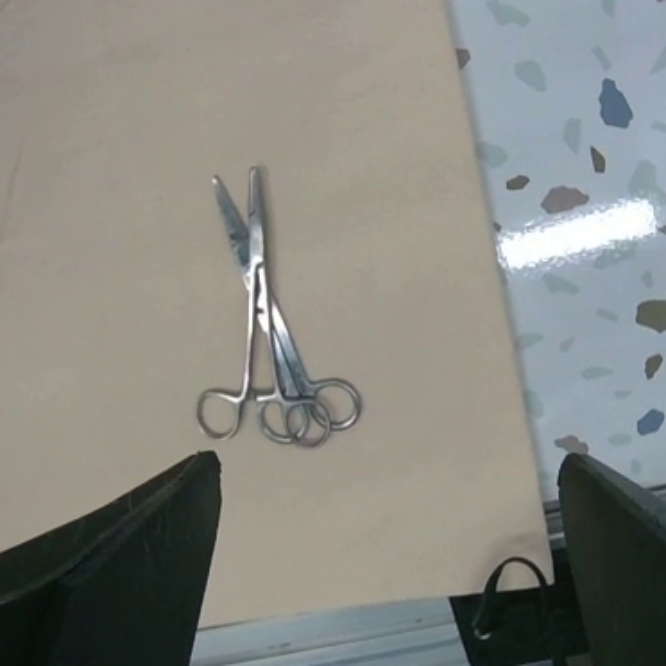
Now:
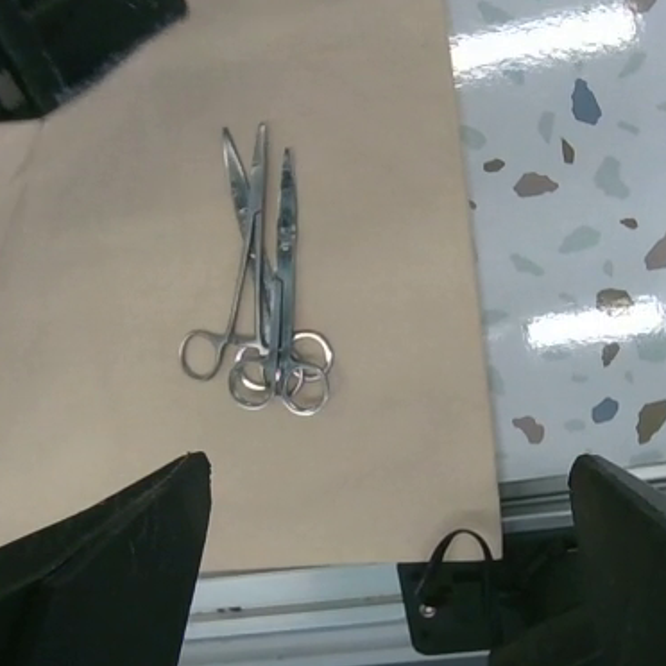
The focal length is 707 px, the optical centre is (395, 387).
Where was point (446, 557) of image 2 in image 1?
[500, 587]
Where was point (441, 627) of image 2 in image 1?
[498, 646]
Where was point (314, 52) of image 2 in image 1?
[306, 79]
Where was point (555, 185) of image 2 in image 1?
[586, 197]
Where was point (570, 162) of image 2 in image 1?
[601, 170]
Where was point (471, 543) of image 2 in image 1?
[524, 571]
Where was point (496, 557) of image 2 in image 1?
[550, 581]
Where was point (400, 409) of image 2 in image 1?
[437, 444]
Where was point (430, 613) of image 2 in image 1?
[486, 636]
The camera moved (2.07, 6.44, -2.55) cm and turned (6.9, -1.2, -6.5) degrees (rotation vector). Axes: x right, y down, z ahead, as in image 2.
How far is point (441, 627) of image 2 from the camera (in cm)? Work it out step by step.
Same point in image 1: (498, 646)
Lens distortion: small
Corrected for the turn = (498, 646) rotated by (-6.9, 1.2, 6.5) degrees = (482, 760)
Disparity in y = 760 − 627 = 133 px
Pixels from centre = 760 − 387 = 373 px
Depth = (focal length × move down − pixels from centre × move ahead) / disparity = (707 × 6.44 − 373 × (-2.55)) / 133 = (4553.08 − (-951.15)) / 133 = 5504.23 / 133 = 41.4 cm
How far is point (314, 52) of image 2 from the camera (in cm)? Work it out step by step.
Same point in image 1: (306, 79)
Lens distortion: small
Corrected for the turn = (306, 79) rotated by (-6.9, 1.2, 6.5) degrees = (354, 169)
Disparity in y = 169 − 52 = 117 px
Pixels from centre = 169 − 387 = -218 px
Depth = (focal length × move down − pixels from centre × move ahead) / disparity = (707 × 6.44 − (-218) × (-2.55)) / 117 = (4553.08 − 555.9) / 117 = 3997.18 / 117 = 34.2 cm
